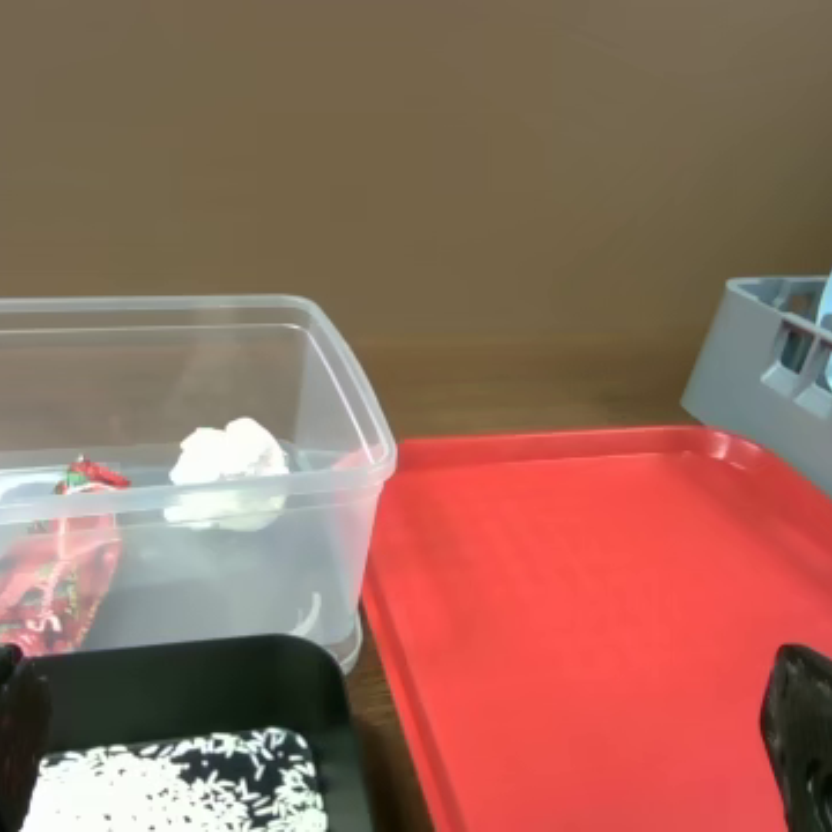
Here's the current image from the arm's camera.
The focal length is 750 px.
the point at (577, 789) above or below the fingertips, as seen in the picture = below
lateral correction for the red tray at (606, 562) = right
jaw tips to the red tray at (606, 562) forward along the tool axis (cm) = 26
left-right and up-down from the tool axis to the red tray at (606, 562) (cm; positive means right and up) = (11, -17)
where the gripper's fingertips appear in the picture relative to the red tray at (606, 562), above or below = below
